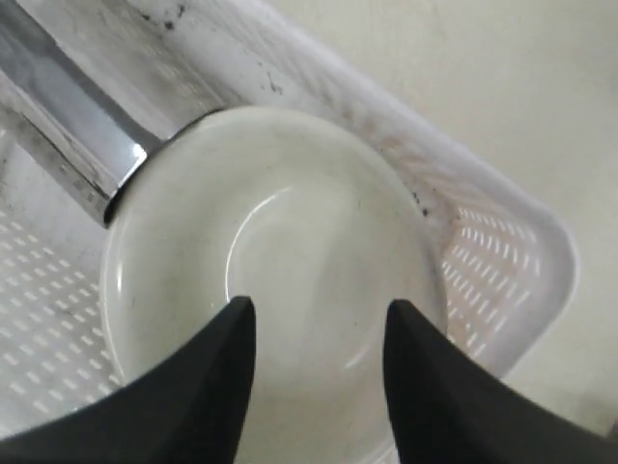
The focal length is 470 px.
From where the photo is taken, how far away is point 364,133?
0.203 meters

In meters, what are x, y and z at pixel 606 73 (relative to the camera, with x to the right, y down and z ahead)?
(0.119, -0.055, 0.192)

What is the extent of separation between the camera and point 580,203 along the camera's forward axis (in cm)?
20.0

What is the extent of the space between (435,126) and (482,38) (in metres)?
0.039

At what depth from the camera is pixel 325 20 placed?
0.202 metres

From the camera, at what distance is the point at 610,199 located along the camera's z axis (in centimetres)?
19.8

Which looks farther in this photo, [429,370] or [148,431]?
[429,370]

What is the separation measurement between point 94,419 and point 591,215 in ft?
0.663

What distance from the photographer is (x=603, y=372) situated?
0.209m

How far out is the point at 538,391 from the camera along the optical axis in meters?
0.213

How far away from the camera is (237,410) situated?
9.9 cm

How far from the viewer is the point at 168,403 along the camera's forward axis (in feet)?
0.224

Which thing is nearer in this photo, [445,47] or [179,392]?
[179,392]

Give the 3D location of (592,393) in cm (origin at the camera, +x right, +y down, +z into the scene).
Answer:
(12.5, 7.9, 21.1)

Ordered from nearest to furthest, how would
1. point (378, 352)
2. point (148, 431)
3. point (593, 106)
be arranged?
1. point (148, 431)
2. point (378, 352)
3. point (593, 106)

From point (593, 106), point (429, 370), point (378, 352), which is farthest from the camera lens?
point (593, 106)

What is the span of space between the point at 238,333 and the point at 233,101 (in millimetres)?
138

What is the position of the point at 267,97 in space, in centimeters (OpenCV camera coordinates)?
(-1.8, -5.1, 21.0)

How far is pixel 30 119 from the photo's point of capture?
0.506 ft

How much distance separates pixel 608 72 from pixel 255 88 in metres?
0.144

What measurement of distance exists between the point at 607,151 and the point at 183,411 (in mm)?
197

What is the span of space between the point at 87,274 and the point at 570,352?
223mm

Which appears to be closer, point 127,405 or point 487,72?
point 127,405
